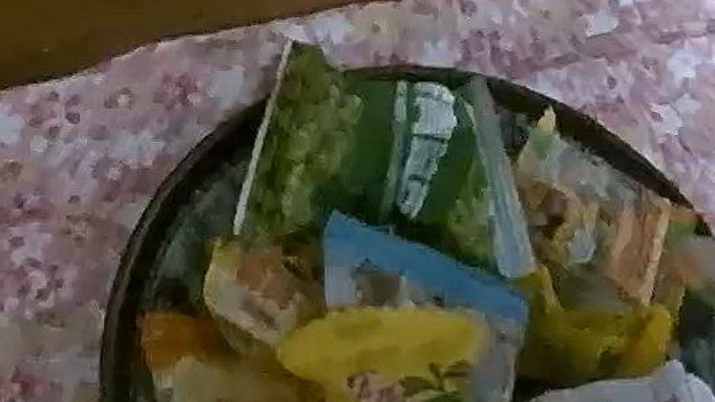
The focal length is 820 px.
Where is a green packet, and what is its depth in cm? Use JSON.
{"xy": [394, 154], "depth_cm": 17.7}
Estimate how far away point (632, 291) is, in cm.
20.3
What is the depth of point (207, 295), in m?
0.166
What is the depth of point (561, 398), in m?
0.171
